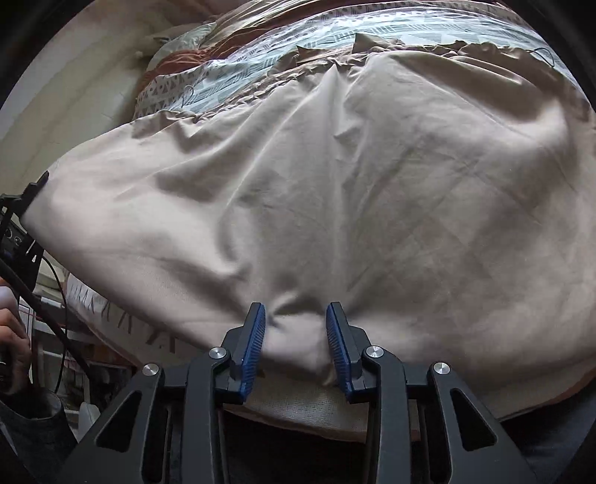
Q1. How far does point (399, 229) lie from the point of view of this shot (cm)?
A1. Roughly 12.8cm

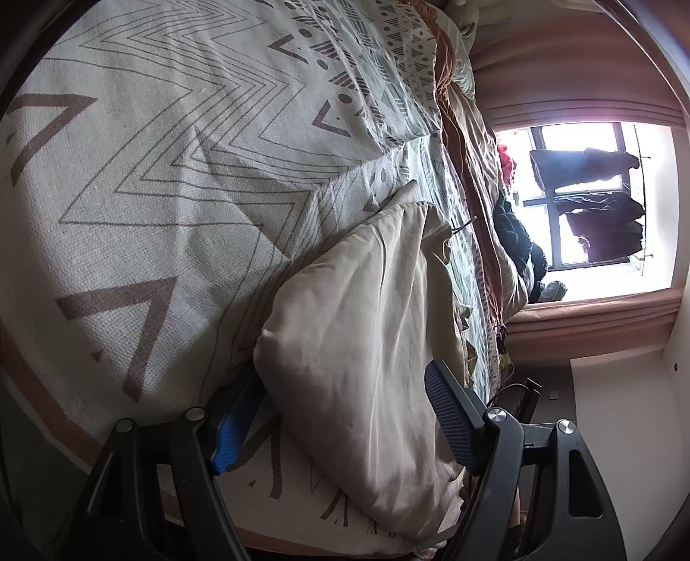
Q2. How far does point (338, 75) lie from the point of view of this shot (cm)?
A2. Roughly 18.9cm

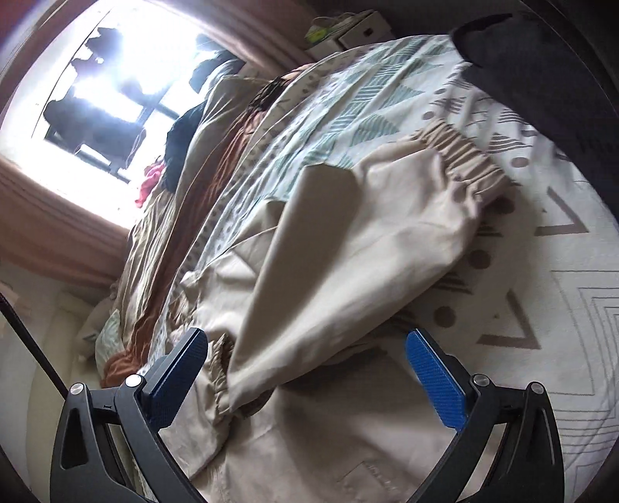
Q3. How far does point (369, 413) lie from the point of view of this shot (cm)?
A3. Roughly 15.0cm

